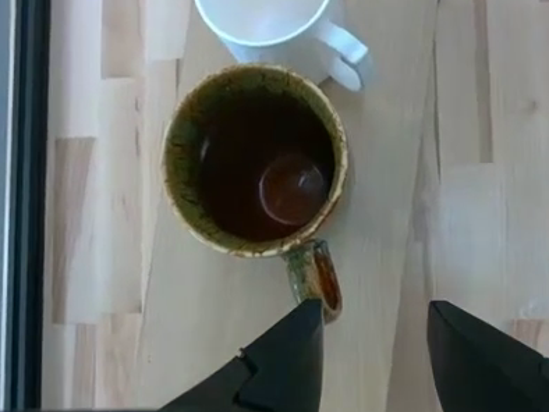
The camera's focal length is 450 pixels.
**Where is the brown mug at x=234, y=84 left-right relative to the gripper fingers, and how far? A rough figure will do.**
6cm left

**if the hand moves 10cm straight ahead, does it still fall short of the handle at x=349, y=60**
yes

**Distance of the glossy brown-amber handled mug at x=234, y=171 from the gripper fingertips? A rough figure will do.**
about 22cm

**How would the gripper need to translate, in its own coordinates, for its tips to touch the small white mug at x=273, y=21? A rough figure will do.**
5cm left, 9cm up, 21cm forward

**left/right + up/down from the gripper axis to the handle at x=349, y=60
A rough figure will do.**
0cm left, 6cm up

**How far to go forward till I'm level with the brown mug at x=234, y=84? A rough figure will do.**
about 16cm

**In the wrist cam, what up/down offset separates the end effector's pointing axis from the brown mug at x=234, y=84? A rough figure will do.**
5cm up

